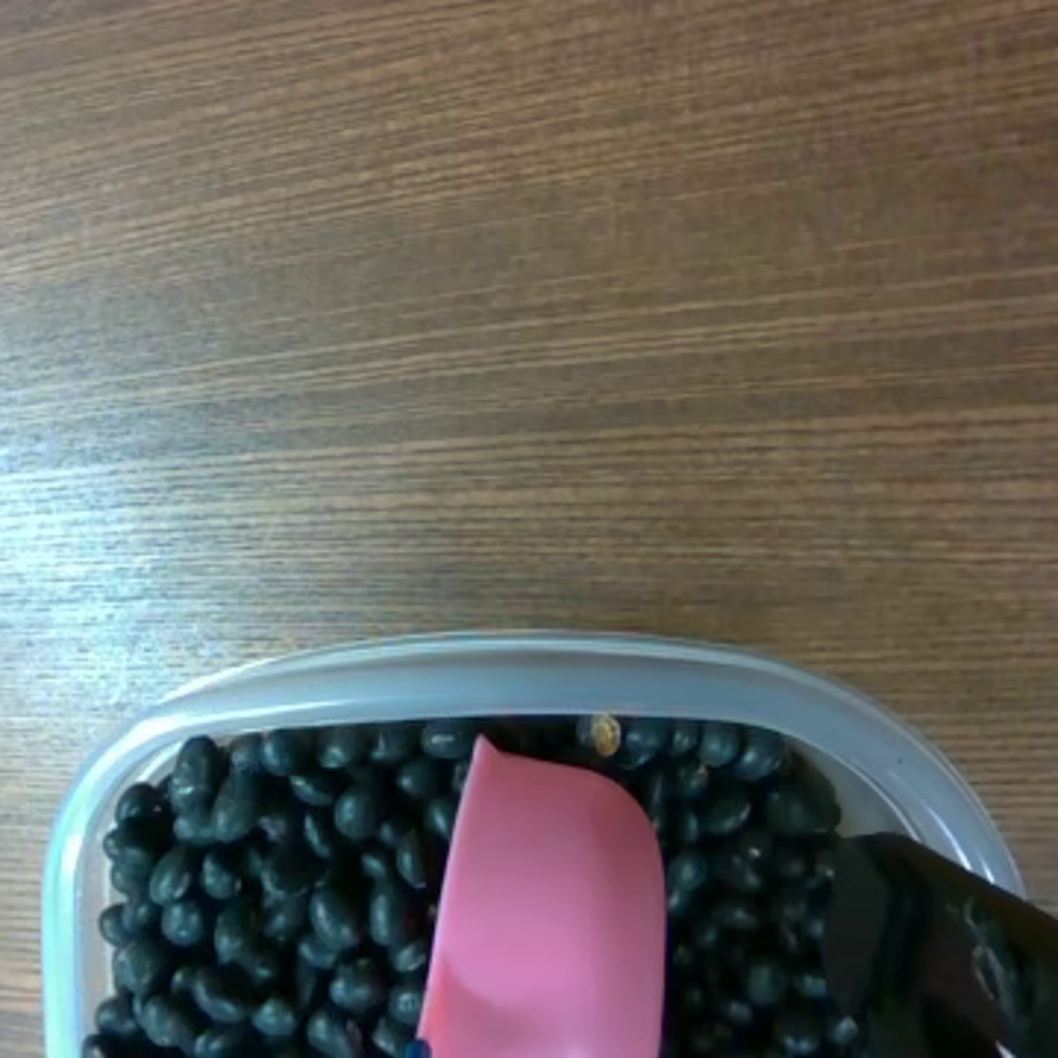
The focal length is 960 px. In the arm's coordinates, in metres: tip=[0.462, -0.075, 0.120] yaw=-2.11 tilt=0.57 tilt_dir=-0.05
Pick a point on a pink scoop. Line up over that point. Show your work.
Pink scoop: at (551, 921)
Spot straight below the gripper: (511, 764)
Offset right in the image ≈ 0.008 m
Offset up in the image ≈ -0.021 m
Image right, in the arm's axes = (cos(yaw), sin(yaw)) = (cos(-2.11), sin(-2.11)) = (-0.513, -0.858)
Image up, in the arm's axes = (-sin(yaw), cos(yaw)) = (0.858, -0.513)
Move = offset right · image right + offset up · image up = 0.008 · (-0.513, -0.858) + (-0.021) · (0.858, -0.513) = (-0.022, 0.004) m
New position = tip + move = (0.462, -0.075) + (-0.022, 0.004) = (0.440, -0.071) m
Length of the move = √((-0.022)² + 0.004²) = 0.022 m
Lined up to begin with (within 0.02 m)? 0.022 ≥ 0.02, so no
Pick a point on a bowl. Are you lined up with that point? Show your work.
Bowl: at (471, 674)
Spot straight below the gripper: (511, 764)
Offset right in the image ≈ -0.005 m
Offset up in the image ≈ 0.014 m
Image right, in the arm's axes = (cos(yaw), sin(yaw)) = (cos(-2.11), sin(-2.11)) = (-0.513, -0.858)
Image up, in the arm's axes = (-sin(yaw), cos(yaw)) = (0.858, -0.513)
Move = offset right · image right + offset up · image up = -0.005 · (-0.513, -0.858) + 0.014 · (0.858, -0.513) = (0.015, -0.003) m
New position = tip + move = (0.462, -0.075) + (0.015, -0.003) = (0.477, -0.078) m
Length of the move = √(0.015² + (-0.003)²) = 0.015 m
Lined up (within 0.02 m)? 0.015 < 0.02, so yes
